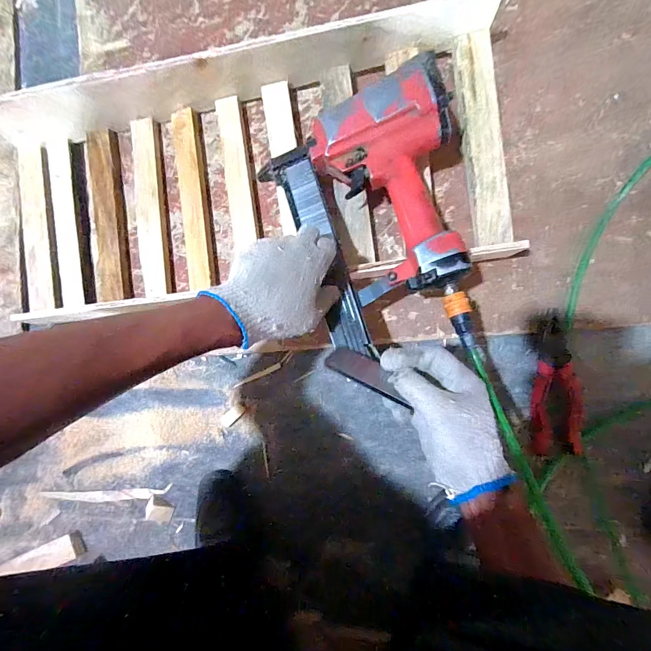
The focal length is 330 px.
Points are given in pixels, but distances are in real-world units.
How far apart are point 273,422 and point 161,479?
8.11 inches

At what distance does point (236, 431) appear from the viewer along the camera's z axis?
0.509 meters

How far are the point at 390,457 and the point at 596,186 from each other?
0.458 meters

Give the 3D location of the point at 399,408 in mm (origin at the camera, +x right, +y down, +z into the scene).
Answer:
(76, 87, 339)

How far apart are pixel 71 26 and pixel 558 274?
2.854 feet

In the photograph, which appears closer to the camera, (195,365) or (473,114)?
(473,114)

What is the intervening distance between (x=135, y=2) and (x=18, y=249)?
0.435 m

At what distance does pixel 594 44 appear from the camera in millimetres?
469

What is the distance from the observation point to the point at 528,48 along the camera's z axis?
0.478 meters

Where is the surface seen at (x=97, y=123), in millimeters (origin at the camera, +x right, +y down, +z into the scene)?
(-342, -299, 510)

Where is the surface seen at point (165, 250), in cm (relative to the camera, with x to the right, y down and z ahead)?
(-24.5, -11.1, 51.1)

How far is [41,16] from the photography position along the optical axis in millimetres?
584

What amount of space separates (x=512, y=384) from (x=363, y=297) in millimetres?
243

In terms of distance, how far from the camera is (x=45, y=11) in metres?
0.585

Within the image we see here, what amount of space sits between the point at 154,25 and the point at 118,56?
0.244 feet

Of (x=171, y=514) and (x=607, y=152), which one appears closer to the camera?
(x=607, y=152)

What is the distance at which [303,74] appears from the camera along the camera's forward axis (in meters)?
0.483

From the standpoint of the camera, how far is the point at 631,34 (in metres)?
0.463

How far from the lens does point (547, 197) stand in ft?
1.519

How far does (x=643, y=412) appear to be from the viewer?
0.443 m
